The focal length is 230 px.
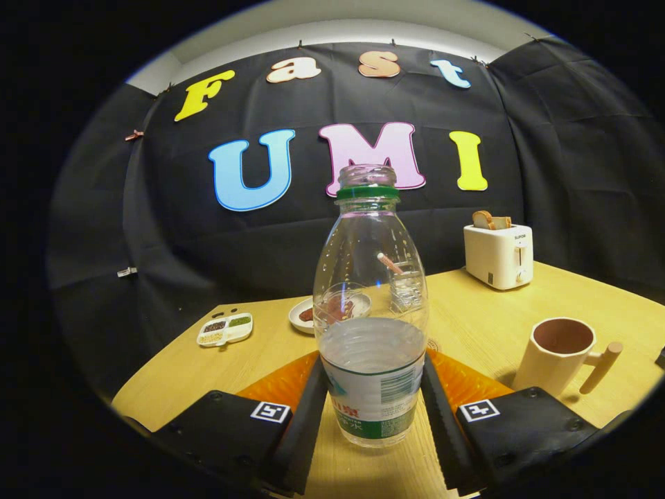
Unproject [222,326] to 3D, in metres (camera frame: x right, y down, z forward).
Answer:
(-0.281, 0.205, 0.483)

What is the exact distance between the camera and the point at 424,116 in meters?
0.69

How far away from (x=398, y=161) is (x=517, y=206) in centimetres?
60.1

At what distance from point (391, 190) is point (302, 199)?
632 millimetres

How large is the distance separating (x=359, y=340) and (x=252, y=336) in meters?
0.43

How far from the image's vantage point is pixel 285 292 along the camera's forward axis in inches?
29.05

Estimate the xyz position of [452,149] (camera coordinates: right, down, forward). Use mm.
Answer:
(437, -454, 705)

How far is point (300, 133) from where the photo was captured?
26.74 inches

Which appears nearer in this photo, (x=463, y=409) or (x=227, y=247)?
(x=463, y=409)

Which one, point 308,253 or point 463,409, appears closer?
point 463,409

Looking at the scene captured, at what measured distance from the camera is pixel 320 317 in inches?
4.25

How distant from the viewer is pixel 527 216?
0.75m

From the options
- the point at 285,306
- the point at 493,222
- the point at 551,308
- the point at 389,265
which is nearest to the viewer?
the point at 389,265

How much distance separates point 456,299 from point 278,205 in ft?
1.96

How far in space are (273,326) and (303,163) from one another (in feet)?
1.83

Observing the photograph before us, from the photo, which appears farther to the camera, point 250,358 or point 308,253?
point 308,253

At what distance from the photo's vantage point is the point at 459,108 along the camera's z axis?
0.69 meters

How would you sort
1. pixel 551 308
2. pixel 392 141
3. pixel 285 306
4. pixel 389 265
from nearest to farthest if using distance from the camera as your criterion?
pixel 389 265
pixel 551 308
pixel 285 306
pixel 392 141

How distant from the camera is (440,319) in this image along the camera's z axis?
0.38 meters

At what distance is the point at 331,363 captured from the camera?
4.06 inches

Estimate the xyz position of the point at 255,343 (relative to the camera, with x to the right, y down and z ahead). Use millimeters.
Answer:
(-164, 211, 407)

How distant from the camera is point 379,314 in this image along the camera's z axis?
9.4 cm

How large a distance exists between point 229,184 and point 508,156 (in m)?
1.15
